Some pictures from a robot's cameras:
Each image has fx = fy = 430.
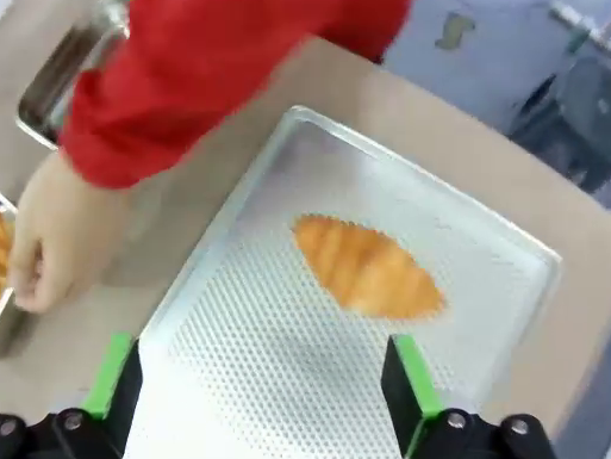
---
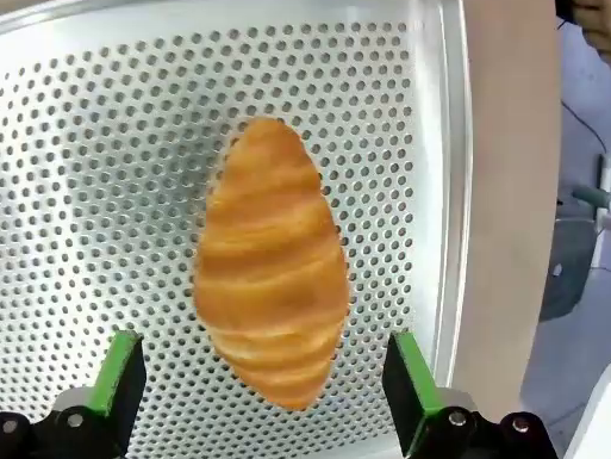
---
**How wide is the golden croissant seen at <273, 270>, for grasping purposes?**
The physical width of the golden croissant seen at <273, 270> comes out to 2.5in.

